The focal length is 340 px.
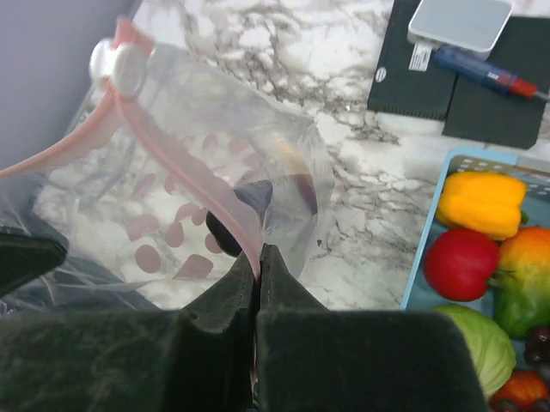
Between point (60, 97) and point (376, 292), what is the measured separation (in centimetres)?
66.7

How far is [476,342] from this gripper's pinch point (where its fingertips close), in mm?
283

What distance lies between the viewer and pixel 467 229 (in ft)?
1.188

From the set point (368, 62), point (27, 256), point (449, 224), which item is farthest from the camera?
point (368, 62)

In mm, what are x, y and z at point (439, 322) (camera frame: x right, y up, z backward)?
(16, -11, -33)

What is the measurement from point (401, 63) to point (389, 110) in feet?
0.204

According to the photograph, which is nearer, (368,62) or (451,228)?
(451,228)

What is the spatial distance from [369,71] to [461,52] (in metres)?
0.120

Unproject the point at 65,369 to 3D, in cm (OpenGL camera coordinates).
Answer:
(-1.9, -1.5, -3.0)

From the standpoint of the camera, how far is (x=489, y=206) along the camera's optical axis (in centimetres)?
34.9

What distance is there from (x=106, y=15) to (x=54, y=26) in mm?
106

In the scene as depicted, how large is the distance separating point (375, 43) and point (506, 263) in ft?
1.124

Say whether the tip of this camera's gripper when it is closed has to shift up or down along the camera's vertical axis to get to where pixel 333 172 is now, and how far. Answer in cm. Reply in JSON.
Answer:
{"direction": "up", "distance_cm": 7.0}

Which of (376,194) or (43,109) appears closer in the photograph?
(376,194)

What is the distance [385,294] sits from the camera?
429 mm

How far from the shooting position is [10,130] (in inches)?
23.34

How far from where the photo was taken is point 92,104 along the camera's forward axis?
2.089ft

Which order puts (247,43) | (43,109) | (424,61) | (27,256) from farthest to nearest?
(43,109) > (247,43) > (424,61) > (27,256)

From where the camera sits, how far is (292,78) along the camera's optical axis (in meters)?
0.516

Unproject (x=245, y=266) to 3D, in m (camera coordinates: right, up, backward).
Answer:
(-0.011, -0.020, -0.114)

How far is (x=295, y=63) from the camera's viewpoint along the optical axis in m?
0.519

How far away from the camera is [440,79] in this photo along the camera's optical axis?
42.7cm

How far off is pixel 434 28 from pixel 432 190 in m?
0.203

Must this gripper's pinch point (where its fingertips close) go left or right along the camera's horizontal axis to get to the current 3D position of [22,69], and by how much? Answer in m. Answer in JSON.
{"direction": "left", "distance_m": 0.429}

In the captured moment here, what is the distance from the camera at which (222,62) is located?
0.559 meters

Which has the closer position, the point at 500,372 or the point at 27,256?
the point at 27,256

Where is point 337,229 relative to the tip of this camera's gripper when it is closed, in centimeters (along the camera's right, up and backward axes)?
(8.7, -0.9, -31.1)
